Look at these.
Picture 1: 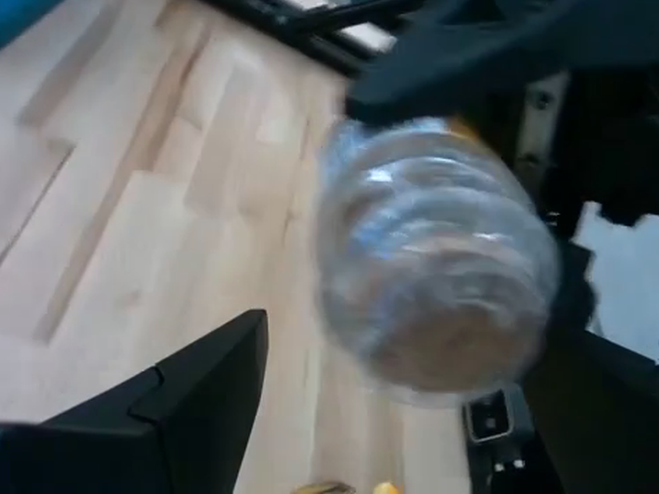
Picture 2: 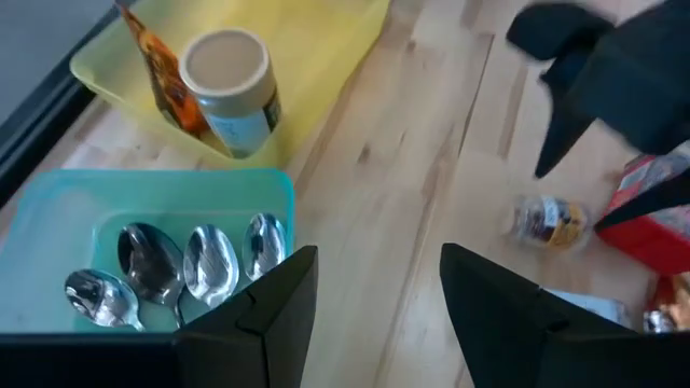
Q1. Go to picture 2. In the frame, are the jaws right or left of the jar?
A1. Right.

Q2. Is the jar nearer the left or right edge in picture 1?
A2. Right.

